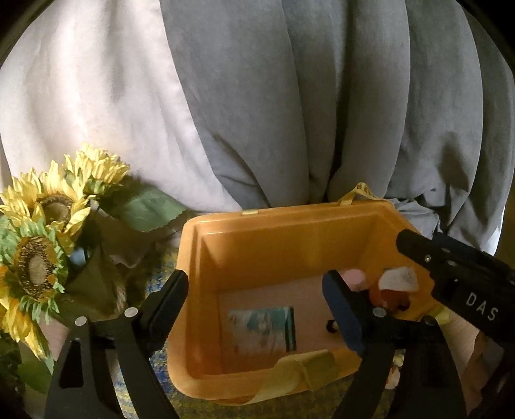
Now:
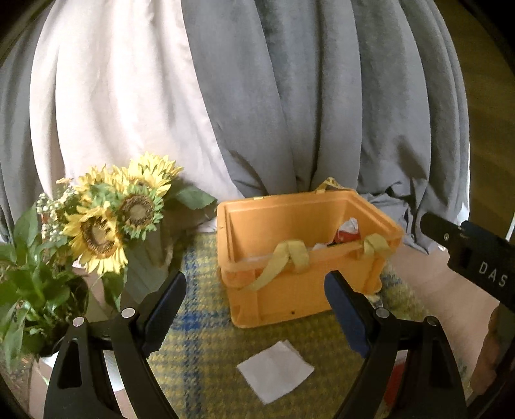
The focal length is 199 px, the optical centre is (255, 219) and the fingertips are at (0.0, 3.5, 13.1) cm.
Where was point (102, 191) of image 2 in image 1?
[0, 230]
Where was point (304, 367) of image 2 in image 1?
out of view
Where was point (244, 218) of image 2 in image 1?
[227, 243]
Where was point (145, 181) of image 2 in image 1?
[65, 197]
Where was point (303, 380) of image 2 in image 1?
out of view
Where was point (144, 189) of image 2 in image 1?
[42, 228]
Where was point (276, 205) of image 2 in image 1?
[278, 224]
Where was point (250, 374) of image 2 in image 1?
out of view
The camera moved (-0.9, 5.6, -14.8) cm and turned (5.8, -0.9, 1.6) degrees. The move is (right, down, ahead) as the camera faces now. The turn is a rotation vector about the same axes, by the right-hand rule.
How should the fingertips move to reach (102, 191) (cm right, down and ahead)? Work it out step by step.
In image 1: (0, 230)
Lens distortion: too large to triangulate
Depth ≈ 19.7 cm
Right of the camera ≈ -19.5 cm
Down from the camera ≈ -3.6 cm
From the fingertips = (right, down, depth) - fingertips = (-19.5, -3.6, 19.7) - (0.0, 3.5, 13.1) = (-19.5, -7.1, 6.6) cm
Between the fingers? no
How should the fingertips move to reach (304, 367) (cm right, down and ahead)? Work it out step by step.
In image 1: out of view, so can't triangulate
Depth ≈ 20.8 cm
Right of the camera ≈ 6.7 cm
Down from the camera ≈ 20.2 cm
From the fingertips = (right, down, depth) - fingertips = (6.7, 20.2, 20.8) - (0.0, 3.5, 13.1) = (6.7, 16.7, 7.7) cm
Between the fingers? no
